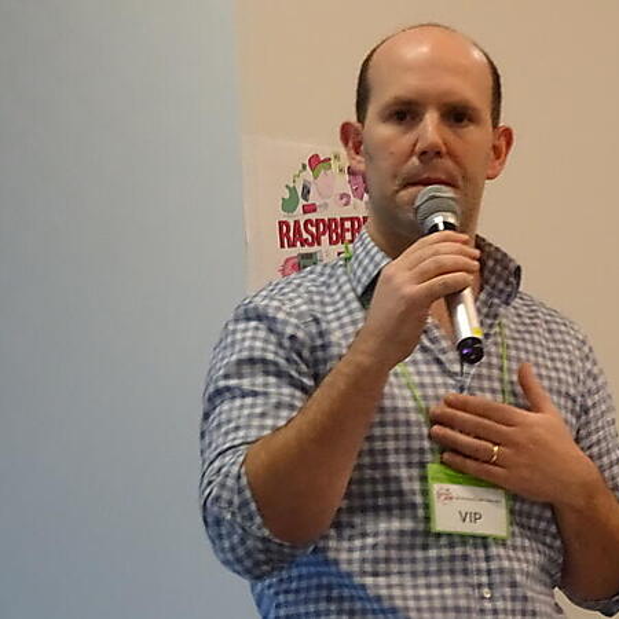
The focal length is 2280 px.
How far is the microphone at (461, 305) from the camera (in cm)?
250.0
